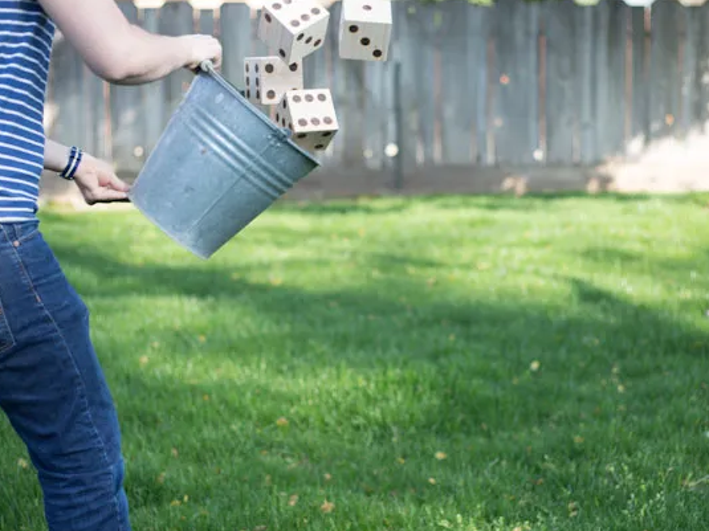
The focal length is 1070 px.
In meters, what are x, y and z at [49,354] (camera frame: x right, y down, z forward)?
(-0.60, 0.17, 2.08)

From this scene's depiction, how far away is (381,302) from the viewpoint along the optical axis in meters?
6.18

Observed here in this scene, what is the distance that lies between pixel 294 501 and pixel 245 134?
154cm

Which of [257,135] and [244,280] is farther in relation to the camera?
[244,280]

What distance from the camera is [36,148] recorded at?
2113 mm

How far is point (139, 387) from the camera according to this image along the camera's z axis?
4.62 metres

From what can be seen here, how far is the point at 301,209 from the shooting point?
992 cm

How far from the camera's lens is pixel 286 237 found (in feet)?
27.1

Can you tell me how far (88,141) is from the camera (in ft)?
36.2

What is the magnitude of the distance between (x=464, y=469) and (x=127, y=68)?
217cm

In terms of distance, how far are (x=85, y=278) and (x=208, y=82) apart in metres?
4.69

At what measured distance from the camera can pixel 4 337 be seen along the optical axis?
2035mm

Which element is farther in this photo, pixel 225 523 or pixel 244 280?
pixel 244 280

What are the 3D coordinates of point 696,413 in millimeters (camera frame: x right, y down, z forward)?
(1322, 574, 4121)

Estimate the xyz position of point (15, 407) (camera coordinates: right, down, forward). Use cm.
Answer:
(-68, 28, 213)

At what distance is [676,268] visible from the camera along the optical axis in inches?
262

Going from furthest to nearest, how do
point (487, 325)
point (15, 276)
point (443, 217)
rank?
1. point (443, 217)
2. point (487, 325)
3. point (15, 276)

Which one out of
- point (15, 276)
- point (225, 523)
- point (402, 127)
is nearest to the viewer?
point (15, 276)

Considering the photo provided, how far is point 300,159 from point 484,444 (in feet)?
6.29

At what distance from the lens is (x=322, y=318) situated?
5760 millimetres

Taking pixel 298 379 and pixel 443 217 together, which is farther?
pixel 443 217

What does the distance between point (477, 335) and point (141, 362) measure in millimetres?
1669

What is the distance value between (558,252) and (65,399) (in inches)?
217
